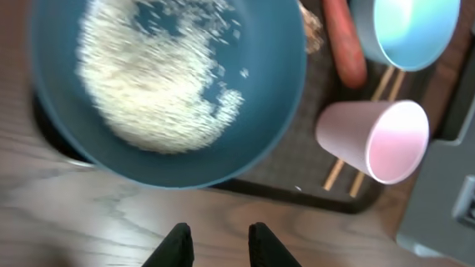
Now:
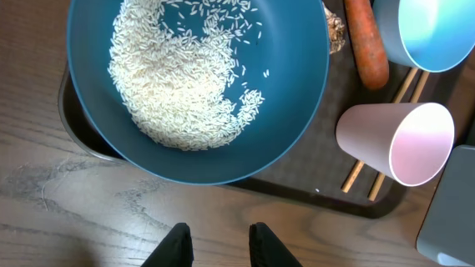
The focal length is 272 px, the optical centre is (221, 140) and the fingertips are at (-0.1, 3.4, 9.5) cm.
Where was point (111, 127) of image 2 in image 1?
[82, 132]
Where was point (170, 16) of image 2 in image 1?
[145, 16]
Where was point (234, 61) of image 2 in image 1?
[212, 62]
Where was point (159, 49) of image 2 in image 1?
[133, 50]
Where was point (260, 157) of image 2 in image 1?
[241, 157]
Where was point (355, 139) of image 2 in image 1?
[334, 137]
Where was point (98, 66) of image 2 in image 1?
[65, 67]
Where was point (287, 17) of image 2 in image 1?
[264, 17]
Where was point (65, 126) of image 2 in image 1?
[35, 131]
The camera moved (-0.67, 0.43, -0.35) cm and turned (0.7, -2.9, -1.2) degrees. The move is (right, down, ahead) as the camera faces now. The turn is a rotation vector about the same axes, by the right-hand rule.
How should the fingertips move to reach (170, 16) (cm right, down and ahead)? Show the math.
Match in image 1: (145, 16)
Lens distortion: small
Without the rotation = (145, 16) rotated by (-0.7, 2.9, 1.2) degrees = (163, 20)
Disparity in x = 163 - 170 = -7 px, too small to triangulate
Depth by eye ≈ 22.5 cm
Right of the camera = (x - centre x) * depth / focal length = (170 - 221) * 22.5 / 272 = -4.2 cm
Down from the camera = (y - centre y) * depth / focal length = (16 - 140) * 22.5 / 272 = -10.3 cm
From the fingertips = (right, down, depth) - fingertips = (-4.2, -10.3, 22.5) - (-0.1, 3.4, 9.5) = (-4.1, -13.7, 13.0) cm
Between the fingers? no
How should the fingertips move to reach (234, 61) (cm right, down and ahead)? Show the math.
Match in image 1: (212, 62)
Lens distortion: small
Without the rotation = (212, 62) rotated by (-0.7, 2.9, 1.2) degrees = (227, 66)
Disparity in x = 227 - 234 = -7 px, too small to triangulate
Depth by eye ≈ 25.2 cm
Right of the camera = (x - centre x) * depth / focal length = (234 - 221) * 25.2 / 272 = 1.2 cm
Down from the camera = (y - centre y) * depth / focal length = (61 - 140) * 25.2 / 272 = -7.3 cm
From the fingertips = (right, down, depth) - fingertips = (1.2, -7.3, 25.2) - (-0.1, 3.4, 9.5) = (1.3, -10.7, 15.7) cm
Between the fingers? no
